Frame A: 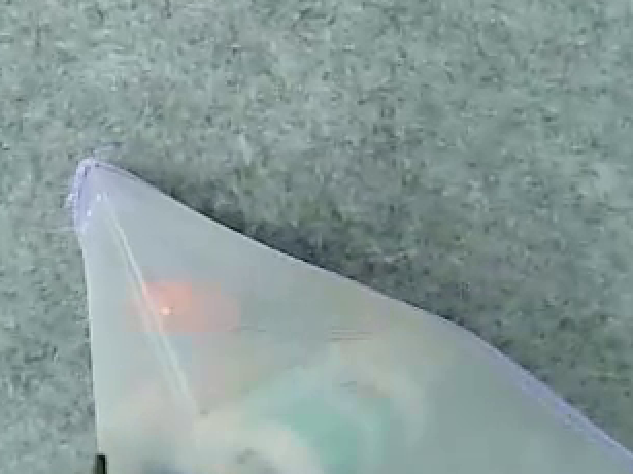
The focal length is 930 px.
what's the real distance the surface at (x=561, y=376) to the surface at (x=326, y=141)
about 10.7 cm
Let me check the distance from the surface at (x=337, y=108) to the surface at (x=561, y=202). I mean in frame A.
about 8.1 cm
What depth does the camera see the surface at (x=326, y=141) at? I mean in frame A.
about 31.9 cm
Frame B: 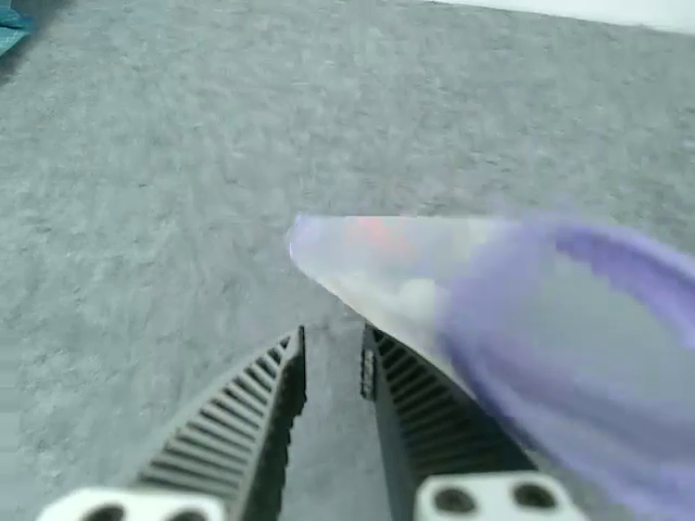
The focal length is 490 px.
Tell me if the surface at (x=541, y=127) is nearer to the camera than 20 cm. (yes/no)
no
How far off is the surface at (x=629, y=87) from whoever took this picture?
about 39.9 cm
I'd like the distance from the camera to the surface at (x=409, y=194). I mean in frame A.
about 31.8 cm
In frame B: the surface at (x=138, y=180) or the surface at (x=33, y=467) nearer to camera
the surface at (x=33, y=467)
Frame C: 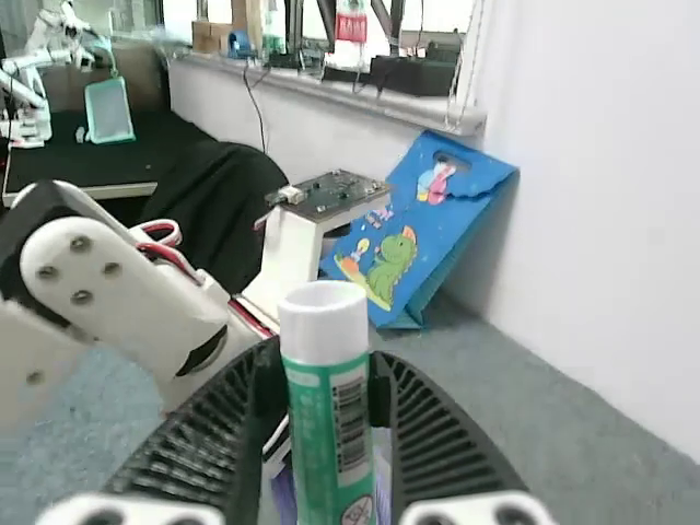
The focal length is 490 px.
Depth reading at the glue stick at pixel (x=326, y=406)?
about 11.1 cm
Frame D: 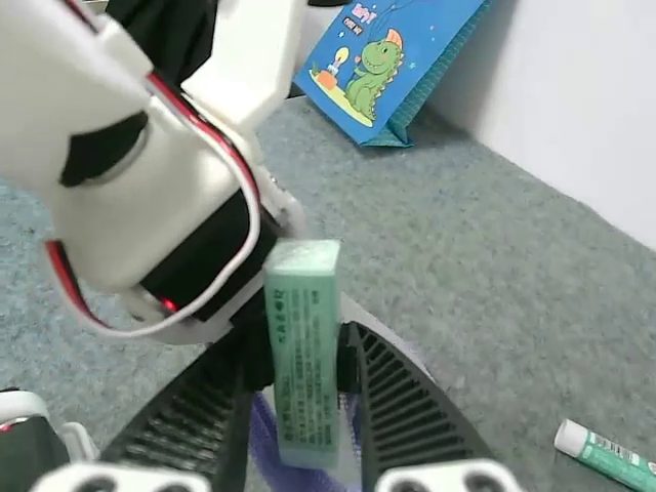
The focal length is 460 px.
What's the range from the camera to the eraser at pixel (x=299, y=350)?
about 11.1 cm
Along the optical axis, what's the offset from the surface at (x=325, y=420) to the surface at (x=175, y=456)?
about -4.1 cm
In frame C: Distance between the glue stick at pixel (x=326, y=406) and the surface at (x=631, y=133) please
about 49.9 cm
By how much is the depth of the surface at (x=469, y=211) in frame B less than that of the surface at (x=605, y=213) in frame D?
13.3 cm
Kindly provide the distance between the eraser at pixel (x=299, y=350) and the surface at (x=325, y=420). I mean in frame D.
about 2.2 cm
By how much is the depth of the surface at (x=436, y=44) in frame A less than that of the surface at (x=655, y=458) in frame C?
14.8 cm
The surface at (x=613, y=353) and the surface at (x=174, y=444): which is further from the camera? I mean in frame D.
the surface at (x=613, y=353)
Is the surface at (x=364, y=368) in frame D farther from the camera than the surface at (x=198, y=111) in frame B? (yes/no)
no
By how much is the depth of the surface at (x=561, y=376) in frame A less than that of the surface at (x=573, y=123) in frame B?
7.2 cm
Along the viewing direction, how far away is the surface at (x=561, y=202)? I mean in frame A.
about 32.7 cm
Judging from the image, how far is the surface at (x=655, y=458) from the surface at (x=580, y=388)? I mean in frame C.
about 10.9 cm
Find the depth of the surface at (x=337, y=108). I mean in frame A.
about 32.3 cm
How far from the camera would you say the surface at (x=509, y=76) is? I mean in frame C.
about 61.1 cm
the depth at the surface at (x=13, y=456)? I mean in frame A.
about 26.8 cm
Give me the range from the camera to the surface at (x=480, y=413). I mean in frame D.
about 30.4 cm
